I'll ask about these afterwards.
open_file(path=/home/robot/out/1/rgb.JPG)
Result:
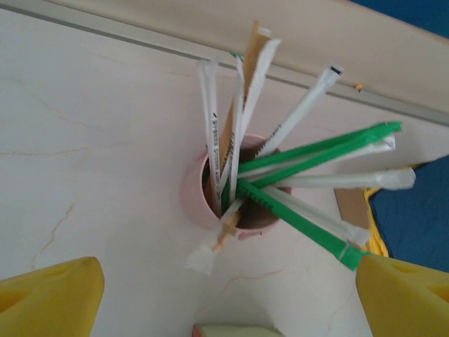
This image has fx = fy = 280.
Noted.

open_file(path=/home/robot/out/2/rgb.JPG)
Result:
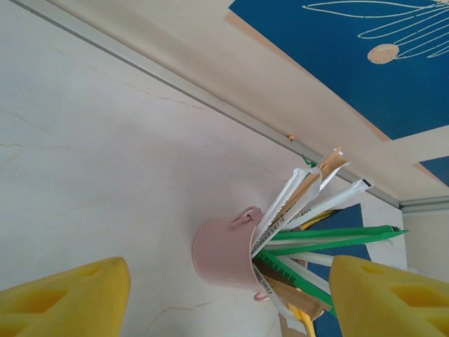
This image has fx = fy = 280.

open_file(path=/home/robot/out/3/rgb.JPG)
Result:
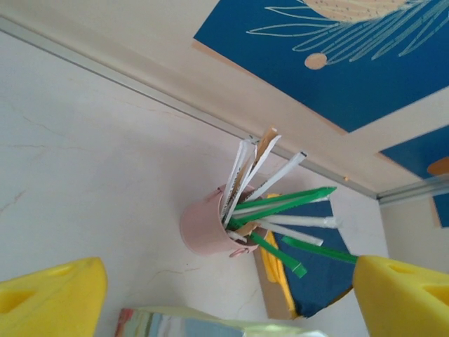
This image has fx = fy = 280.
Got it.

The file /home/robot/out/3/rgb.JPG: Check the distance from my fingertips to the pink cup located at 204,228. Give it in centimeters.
The pink cup located at 204,228 lies roughly 31.1cm from the fingertips.
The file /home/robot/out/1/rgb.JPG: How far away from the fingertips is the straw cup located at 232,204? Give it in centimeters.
The Euclidean distance from the gripper fingertips to the straw cup located at 232,204 is 18.2cm.
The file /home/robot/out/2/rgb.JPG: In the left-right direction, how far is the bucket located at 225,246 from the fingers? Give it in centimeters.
Measured sideways from the fingers, the position of the bucket located at 225,246 is 0.3cm to the left.
